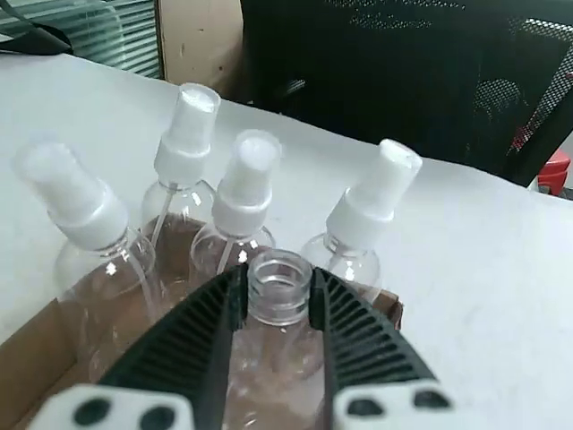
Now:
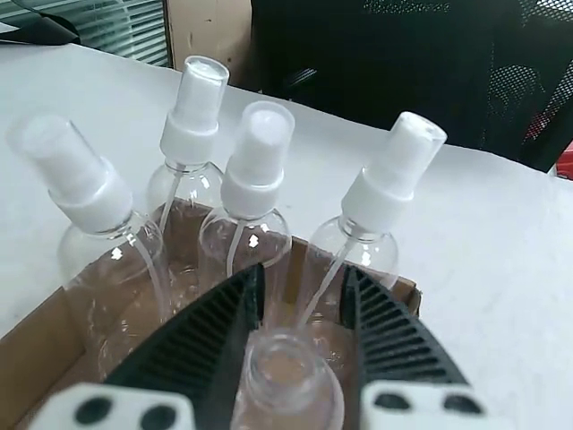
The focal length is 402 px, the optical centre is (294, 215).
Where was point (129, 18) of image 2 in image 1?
[121, 26]
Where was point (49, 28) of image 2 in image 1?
[42, 39]
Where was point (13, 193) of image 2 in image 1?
[6, 205]
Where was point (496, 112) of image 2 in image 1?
[480, 126]
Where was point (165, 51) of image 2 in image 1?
[156, 59]
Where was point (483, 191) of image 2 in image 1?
[467, 203]
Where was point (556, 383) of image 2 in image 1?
[534, 392]
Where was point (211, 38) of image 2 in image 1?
[203, 46]
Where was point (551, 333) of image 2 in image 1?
[530, 343]
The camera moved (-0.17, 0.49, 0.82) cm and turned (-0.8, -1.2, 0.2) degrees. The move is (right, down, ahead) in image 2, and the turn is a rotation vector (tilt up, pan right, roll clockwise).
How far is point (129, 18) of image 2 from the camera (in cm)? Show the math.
Same point in image 1: (121, 26)
Lens distortion: small
Without the rotation = (121, 26) rotated by (0.8, 1.2, -0.2) degrees = (129, 21)
Disparity in y = 21 - 18 = 3 px, too small to triangulate
Estimated depth ≈ 88.9 cm
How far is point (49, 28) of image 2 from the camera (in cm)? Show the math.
Same point in image 1: (42, 39)
Lens distortion: small
Without the rotation = (42, 39) rotated by (0.8, 1.2, -0.2) degrees = (51, 35)
Disparity in y = 35 - 28 = 7 px, too small to triangulate
Estimated depth ≈ 51.6 cm
